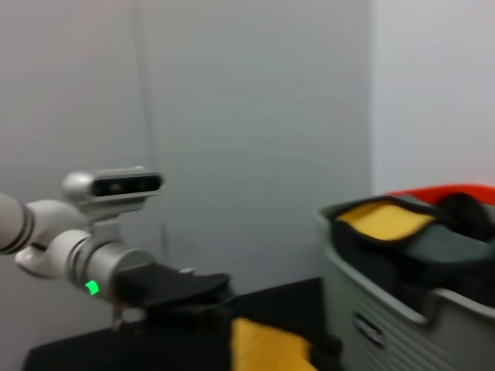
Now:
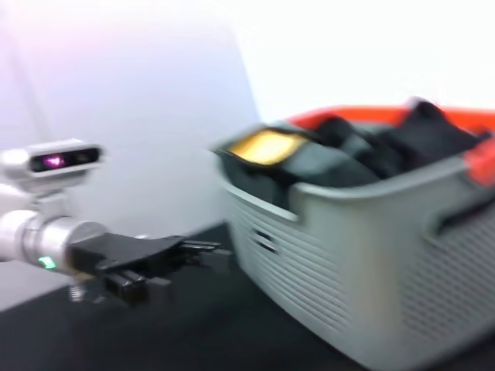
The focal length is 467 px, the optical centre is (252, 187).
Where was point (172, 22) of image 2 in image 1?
[296, 68]
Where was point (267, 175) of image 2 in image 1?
[385, 256]
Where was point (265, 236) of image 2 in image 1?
[370, 325]
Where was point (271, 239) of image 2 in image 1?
[377, 330]
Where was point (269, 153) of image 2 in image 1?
[386, 227]
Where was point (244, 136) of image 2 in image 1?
[358, 203]
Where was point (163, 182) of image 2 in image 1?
[256, 228]
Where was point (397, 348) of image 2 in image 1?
out of view
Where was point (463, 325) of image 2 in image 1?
out of view
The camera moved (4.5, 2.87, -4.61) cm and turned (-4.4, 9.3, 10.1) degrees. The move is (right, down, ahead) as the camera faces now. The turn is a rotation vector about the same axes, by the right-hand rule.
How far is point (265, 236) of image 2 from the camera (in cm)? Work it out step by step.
Same point in image 1: (370, 325)
Lens distortion: small
Without the rotation = (370, 325) rotated by (4.4, -9.3, -10.1) degrees = (309, 268)
Shift in x = 309 - 265 = 44 px
Pixels from centre = 309 - 252 = 57 px
Depth = (focal length × move right - pixels from centre × move ahead) / shift = (467 × 4.5 - 57 × (-4.61)) / 44 = (2101.5 - (-262.77)) / 44 = 2364.27 / 44 = 53.7 cm
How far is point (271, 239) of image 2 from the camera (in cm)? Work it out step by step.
Same point in image 1: (377, 330)
Lens distortion: small
Without the rotation = (377, 330) rotated by (4.4, -9.3, -10.1) degrees = (316, 271)
Shift in x = 316 - 271 = 45 px
Pixels from centre = 316 - 252 = 64 px
Depth = (focal length × move right - pixels from centre × move ahead) / shift = (467 × 4.5 - 64 × (-4.61)) / 45 = (2101.5 - (-295.04)) / 45 = 2396.54 / 45 = 53.3 cm
